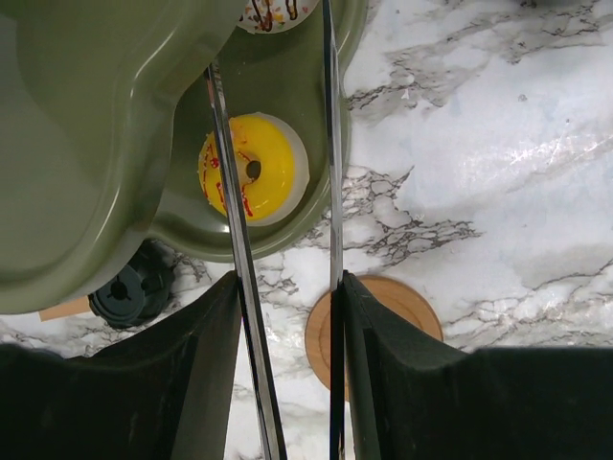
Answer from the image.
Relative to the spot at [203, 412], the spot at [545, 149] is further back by 14.3 centimeters.
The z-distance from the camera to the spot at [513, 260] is 22.7 centimeters.
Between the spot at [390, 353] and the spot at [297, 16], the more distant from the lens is the spot at [297, 16].
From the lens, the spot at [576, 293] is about 22.2 centimeters away.
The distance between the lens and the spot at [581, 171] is 21.3 centimeters.
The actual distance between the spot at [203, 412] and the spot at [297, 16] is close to 18.9 centimeters.
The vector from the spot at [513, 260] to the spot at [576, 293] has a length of 4.0 centimeters.
